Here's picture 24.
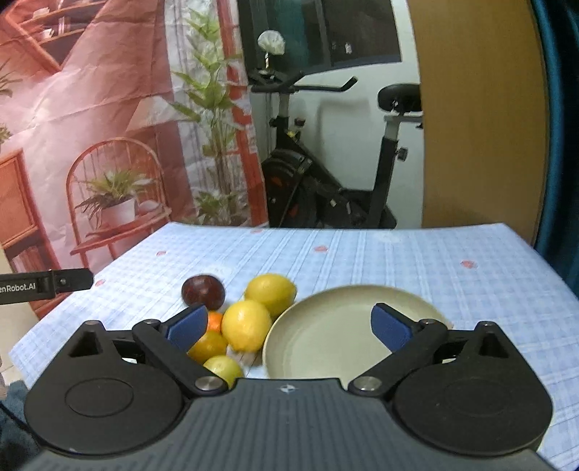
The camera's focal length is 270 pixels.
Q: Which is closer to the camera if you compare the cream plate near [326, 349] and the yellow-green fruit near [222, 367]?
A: yellow-green fruit
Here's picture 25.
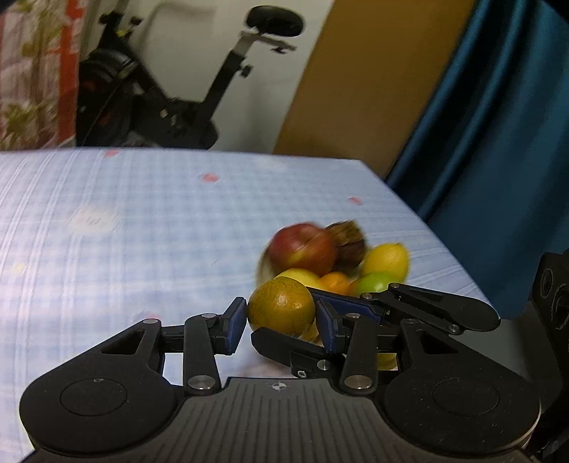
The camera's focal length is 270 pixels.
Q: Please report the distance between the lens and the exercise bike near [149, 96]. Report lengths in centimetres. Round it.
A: 68
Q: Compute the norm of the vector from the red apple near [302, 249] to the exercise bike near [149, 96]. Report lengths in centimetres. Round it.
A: 78
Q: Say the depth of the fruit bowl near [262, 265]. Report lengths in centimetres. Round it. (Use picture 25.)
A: 24
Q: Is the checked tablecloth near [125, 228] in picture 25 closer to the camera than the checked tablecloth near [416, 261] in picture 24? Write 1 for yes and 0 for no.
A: 1
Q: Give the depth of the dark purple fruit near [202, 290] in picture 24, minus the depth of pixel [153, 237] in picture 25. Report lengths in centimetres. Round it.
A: 9
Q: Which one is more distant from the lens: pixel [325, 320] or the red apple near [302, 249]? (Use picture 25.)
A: red apple near [302, 249]
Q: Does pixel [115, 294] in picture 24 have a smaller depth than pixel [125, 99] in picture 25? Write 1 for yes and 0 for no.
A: 1
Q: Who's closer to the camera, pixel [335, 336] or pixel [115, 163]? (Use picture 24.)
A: pixel [335, 336]
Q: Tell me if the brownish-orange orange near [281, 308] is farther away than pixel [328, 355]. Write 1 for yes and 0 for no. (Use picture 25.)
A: 1
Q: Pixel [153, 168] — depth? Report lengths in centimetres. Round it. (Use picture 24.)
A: 94
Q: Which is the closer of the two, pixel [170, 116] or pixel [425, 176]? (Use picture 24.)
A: pixel [425, 176]
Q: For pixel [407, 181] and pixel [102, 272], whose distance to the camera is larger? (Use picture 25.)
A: pixel [407, 181]
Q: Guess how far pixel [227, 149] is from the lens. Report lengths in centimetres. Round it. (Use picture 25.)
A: 125
